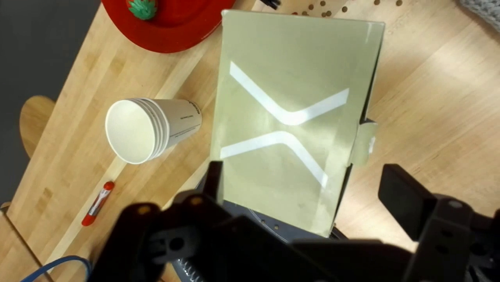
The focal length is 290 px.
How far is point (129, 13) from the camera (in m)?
0.429
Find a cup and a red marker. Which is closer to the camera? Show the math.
Cup: at (150, 123), depth ≈ 33.2 cm
Red marker: at (89, 218), depth ≈ 59.2 cm
Comparison: 33.2 < 59.2
Closer to the camera: cup
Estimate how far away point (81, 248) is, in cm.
65.4
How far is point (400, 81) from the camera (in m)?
0.315
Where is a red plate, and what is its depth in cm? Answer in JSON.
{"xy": [186, 20], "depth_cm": 40.1}
